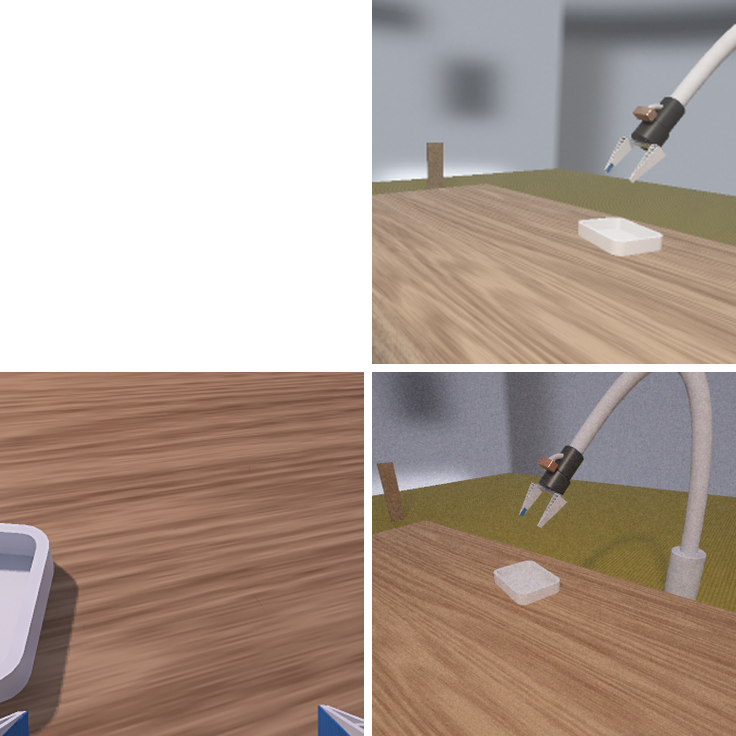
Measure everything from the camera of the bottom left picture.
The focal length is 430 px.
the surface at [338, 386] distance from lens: 508 mm
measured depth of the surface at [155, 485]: 361 mm
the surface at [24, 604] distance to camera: 245 mm
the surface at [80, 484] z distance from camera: 351 mm
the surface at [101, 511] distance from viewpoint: 334 mm
